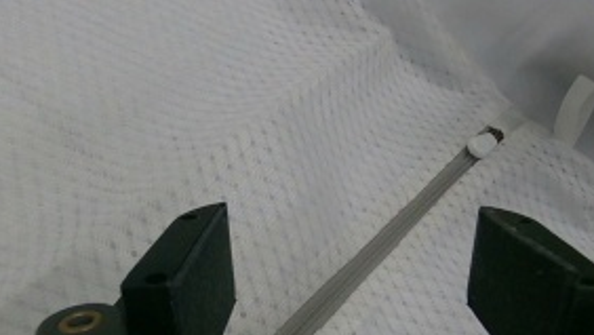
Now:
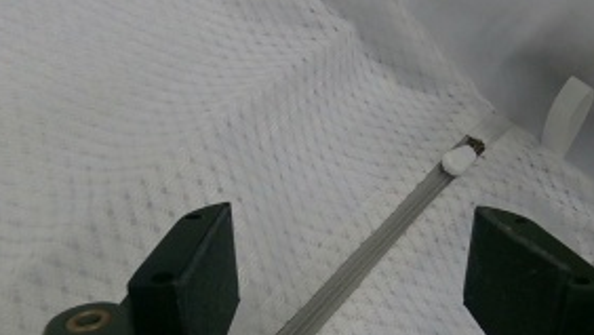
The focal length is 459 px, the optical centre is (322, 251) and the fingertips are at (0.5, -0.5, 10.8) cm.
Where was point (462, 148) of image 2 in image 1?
[484, 135]
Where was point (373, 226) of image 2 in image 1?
[406, 201]
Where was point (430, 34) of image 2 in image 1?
[457, 40]
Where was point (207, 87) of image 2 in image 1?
[264, 82]
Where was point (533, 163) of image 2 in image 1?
[546, 150]
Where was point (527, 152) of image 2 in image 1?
[541, 141]
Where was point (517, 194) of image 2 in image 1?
[532, 175]
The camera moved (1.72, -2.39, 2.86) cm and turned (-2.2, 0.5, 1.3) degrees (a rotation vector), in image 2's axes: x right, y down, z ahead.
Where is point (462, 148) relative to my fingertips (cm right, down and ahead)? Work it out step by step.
In image 1: (484, 135)
Lens distortion: small
Without the rotation = (484, 135) rotated by (2.2, -0.5, -1.3) degrees = (478, 113)
Parallax in y = 113 - 148 = -35 px
Pixels from centre = 113 - 251 = -138 px
Depth = (focal length * move down - pixels from centre * move ahead) / parallax = (459 * (-2.39) - (-138) * 2.86) / (-35) = (-1097.01 - (-394.68)) / (-35) = -702.33 / (-35) = 20.1 cm
Right of the camera = (x - centre x) * depth / focal length = (462 - 322) * 20.1 / 459 = 6.1 cm
Down from the camera = (y - centre y) * depth / focal length = (148 - 251) * 20.1 / 459 = -4.5 cm
Offset = (right, down, depth) - fingertips = (6.1, -4.5, 20.1) - (0.5, -0.5, 10.8) = (5.6, -4.0, 9.3) cm
Between the fingers? no
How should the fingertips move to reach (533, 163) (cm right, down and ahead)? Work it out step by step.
In image 1: (546, 150)
Lens distortion: small
Without the rotation = (546, 150) rotated by (2.2, -0.5, -1.3) degrees = (541, 127)
Parallax in y = 127 - 163 = -36 px
Pixels from centre = 127 - 251 = -124 px
Depth = (focal length * move down - pixels from centre * move ahead) / parallax = (459 * (-2.39) - (-124) * 2.86) / (-36) = (-1097.01 - (-354.64)) / (-36) = -742.37 / (-36) = 20.6 cm
Right of the camera = (x - centre x) * depth / focal length = (533 - 322) * 20.6 / 459 = 9.5 cm
Down from the camera = (y - centre y) * depth / focal length = (163 - 251) * 20.6 / 459 = -3.9 cm
Offset = (right, down, depth) - fingertips = (9.5, -3.9, 20.6) - (0.5, -0.5, 10.8) = (9.0, -3.4, 9.8) cm
Between the fingers? no
